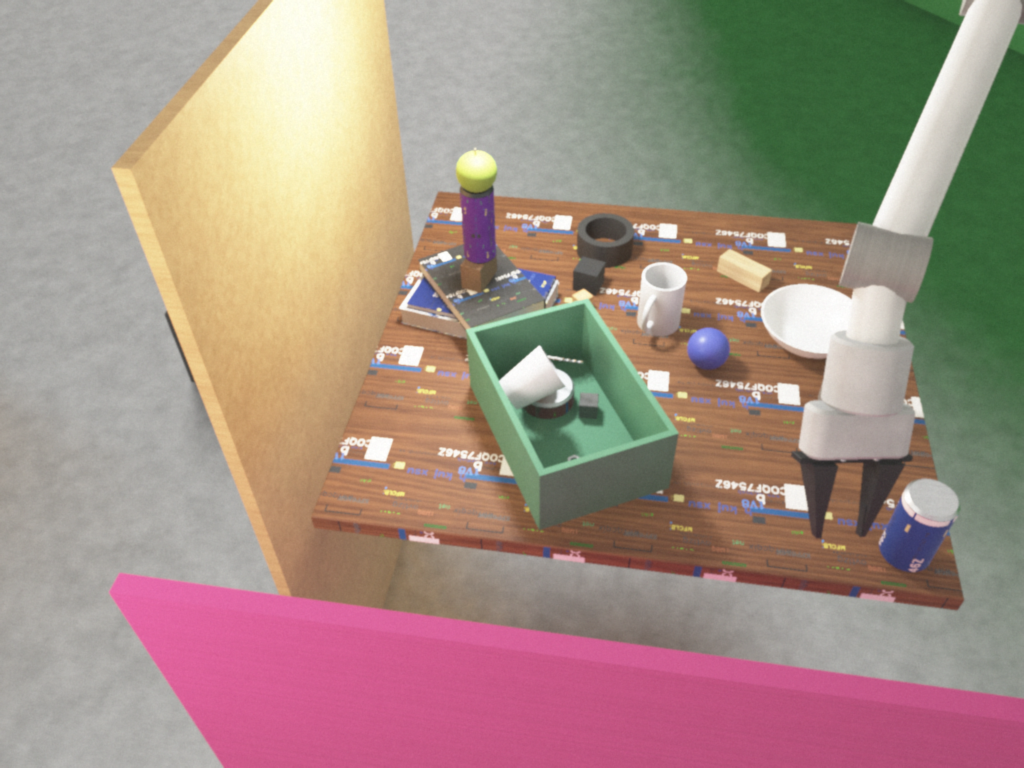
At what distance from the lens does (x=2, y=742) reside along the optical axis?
178.8cm

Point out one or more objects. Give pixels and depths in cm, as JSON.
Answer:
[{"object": "box", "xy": [477, 274], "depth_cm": 143.7}]

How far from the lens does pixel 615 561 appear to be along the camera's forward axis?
1193 mm

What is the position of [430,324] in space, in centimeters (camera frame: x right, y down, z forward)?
(-13.9, -10.1, 149.5)

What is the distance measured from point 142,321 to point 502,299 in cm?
166.6

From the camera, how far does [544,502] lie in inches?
46.08

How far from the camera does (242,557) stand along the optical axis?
2088 mm

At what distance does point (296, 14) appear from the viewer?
3.867ft

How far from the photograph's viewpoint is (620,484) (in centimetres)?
120.7

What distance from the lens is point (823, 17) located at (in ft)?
13.49

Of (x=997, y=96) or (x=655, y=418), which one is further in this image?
(x=997, y=96)

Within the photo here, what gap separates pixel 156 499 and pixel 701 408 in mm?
1483

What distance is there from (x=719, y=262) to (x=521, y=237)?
14.75 inches

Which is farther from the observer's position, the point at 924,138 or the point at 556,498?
the point at 556,498

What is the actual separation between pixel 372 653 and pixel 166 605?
0.605 feet

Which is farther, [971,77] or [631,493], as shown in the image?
[631,493]

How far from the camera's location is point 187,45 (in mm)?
4021

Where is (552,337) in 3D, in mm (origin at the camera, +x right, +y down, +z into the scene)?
(64, -74, 1389)
